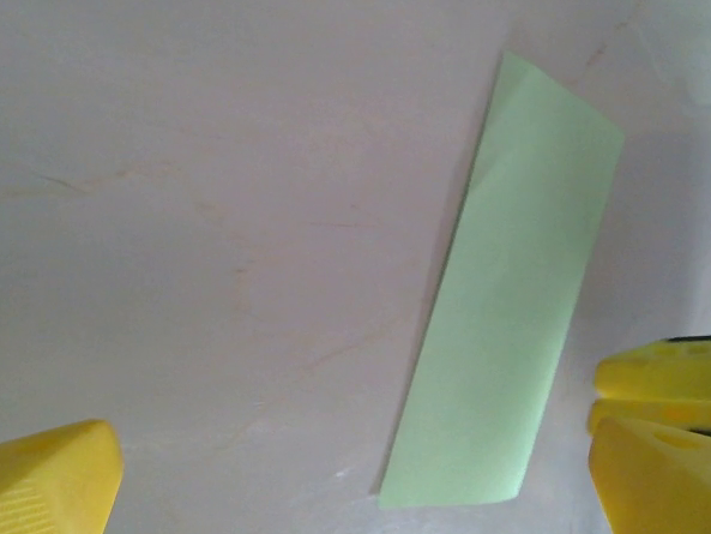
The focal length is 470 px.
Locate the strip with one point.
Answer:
[507,305]

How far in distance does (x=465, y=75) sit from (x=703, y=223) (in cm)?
26.4

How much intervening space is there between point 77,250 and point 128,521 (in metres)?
0.082

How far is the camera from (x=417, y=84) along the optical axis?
0.169m

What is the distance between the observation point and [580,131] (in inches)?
9.11

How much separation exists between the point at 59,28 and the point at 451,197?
13.8 cm

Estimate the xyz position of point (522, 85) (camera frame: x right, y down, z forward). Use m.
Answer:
(0.071, -0.077, 0.200)

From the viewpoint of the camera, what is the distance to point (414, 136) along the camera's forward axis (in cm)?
17.2

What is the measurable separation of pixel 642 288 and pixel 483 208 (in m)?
0.168

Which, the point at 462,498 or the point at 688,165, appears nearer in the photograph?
the point at 462,498

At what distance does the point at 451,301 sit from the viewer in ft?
0.658

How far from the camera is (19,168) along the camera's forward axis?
107mm

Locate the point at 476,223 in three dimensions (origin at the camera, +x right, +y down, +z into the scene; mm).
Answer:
(51, -18, 200)

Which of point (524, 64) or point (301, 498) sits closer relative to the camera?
point (301, 498)

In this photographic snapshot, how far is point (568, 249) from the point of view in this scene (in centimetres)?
24.5

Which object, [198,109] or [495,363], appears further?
[495,363]

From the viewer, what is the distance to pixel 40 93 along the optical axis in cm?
10.6

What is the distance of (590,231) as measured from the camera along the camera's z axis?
9.99 inches
